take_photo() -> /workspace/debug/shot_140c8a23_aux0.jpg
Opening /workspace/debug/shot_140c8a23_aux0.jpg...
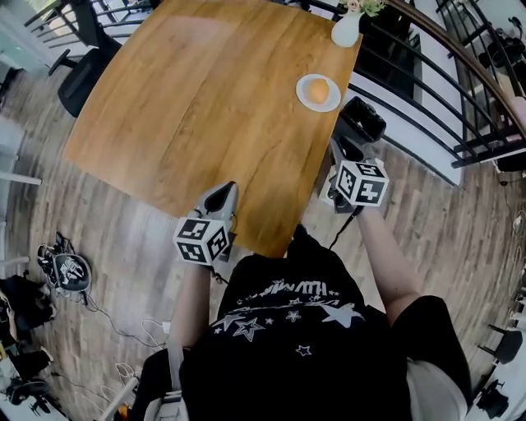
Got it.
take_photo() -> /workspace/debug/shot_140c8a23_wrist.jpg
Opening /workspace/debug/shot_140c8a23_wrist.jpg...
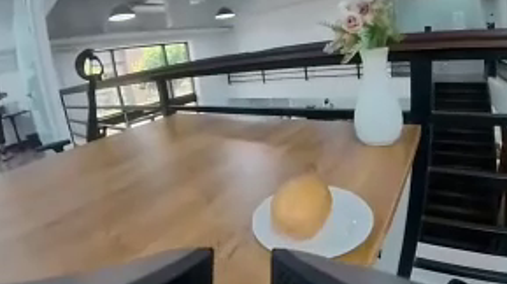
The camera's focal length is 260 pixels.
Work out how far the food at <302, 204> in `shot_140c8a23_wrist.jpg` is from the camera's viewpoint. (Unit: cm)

approx. 29.3 centimeters

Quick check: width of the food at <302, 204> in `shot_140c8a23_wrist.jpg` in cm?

approx. 7.8 centimeters

